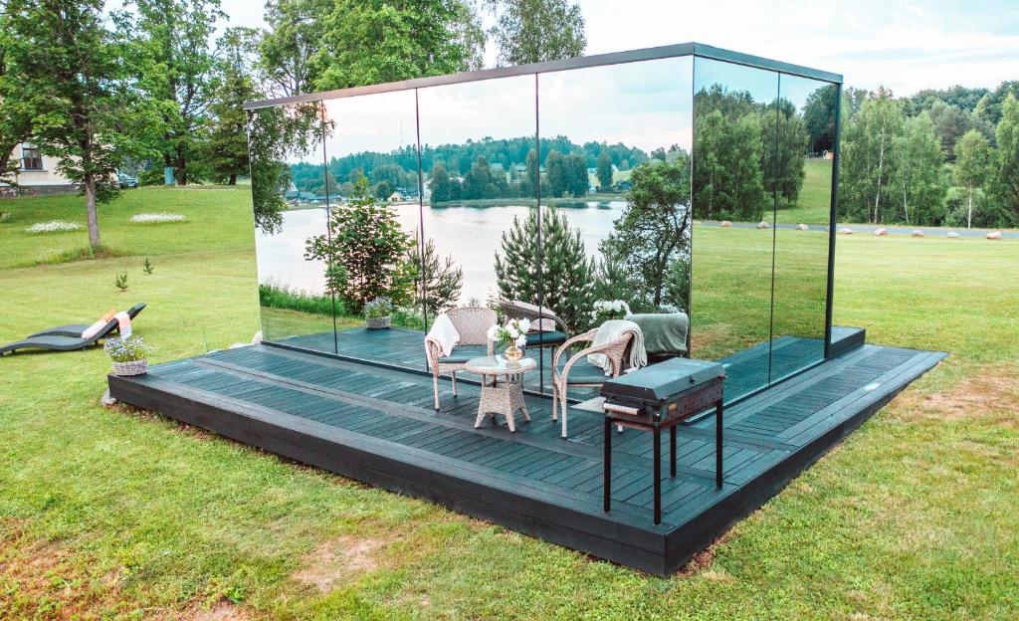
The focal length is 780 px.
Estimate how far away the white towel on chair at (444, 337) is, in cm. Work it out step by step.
Opposite edges: (434, 320), (456, 346)
Real span ≈ 30.0 cm
Span in pixels = √((456 - 434)² + (346 - 320)²) = 34 px
Depth = focal length · real span / span in pixels = 780 · 30.0 / 34 = 688.2 cm
